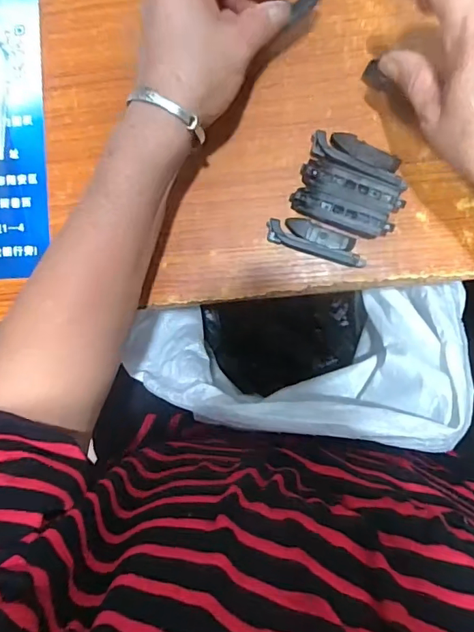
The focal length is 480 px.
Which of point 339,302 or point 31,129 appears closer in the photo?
point 31,129

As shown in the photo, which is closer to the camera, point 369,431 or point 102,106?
point 369,431

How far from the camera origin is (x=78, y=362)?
30.5 cm

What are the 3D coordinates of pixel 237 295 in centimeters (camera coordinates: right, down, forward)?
(0.0, -1.6, 37.4)

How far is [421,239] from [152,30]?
22.9cm

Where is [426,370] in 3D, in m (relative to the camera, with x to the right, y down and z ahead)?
(0.146, 0.042, 0.369)

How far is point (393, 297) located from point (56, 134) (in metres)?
0.310

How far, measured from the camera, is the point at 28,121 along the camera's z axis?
0.394 metres

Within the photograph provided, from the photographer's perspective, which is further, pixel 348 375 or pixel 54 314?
pixel 348 375

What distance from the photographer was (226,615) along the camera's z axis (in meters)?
0.215

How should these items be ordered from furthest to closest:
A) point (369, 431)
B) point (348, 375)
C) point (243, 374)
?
point (243, 374) > point (348, 375) > point (369, 431)

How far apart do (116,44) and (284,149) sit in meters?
0.158

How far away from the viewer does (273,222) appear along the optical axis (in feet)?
1.179

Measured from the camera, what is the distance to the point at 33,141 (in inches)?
15.40

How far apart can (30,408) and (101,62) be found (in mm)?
272

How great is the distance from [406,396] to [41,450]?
26.9 centimetres

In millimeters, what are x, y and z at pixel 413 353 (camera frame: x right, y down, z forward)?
(139, 30, 379)

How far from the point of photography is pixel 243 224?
372 millimetres

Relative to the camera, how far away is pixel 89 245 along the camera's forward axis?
0.958 feet

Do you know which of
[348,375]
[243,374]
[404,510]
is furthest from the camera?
[243,374]

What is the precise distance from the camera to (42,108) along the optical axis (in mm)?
392

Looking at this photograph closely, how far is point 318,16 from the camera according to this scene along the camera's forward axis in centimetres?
36.2

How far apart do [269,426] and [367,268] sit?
0.139 m
